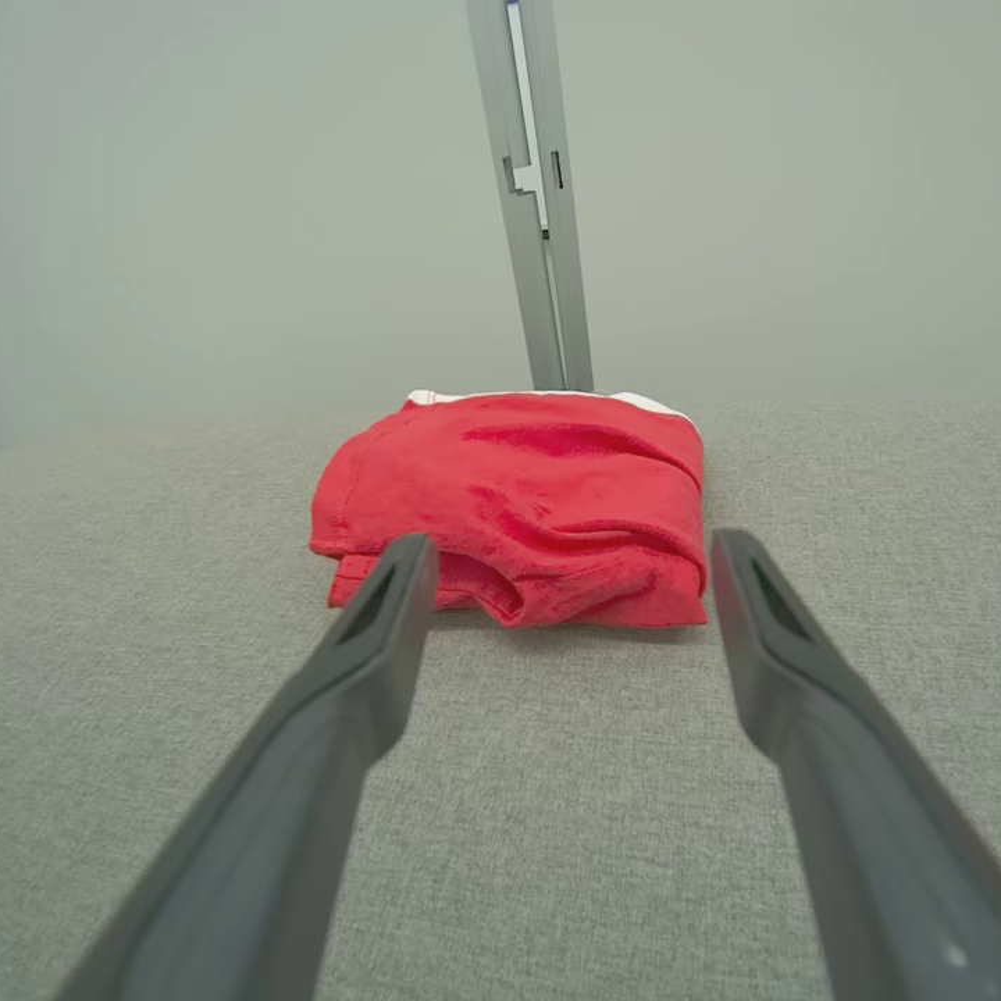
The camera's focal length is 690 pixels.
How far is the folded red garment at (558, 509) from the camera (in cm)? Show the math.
True span ≈ 16.7 cm
Endpoints: (310, 508), (703, 511)
Apparent span = √((703 − 310)² + (511 − 508)²) = 393 px
Distance = focal length × true span ÷ apparent span = 690 × 16.7 ÷ 393 = 29.3 cm
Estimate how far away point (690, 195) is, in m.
0.68
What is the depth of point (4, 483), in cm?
51.7
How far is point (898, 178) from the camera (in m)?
0.64
